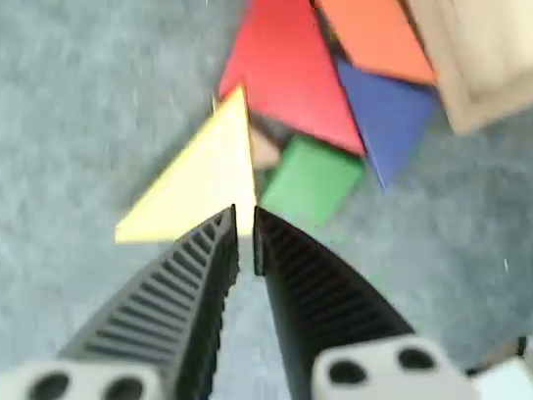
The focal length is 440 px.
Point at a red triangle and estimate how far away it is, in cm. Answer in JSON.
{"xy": [279, 59], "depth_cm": 18.8}
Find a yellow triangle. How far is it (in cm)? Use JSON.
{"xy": [210, 178], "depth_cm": 20.4}
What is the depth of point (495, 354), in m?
0.253
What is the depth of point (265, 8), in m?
0.179
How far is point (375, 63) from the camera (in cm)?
18.8
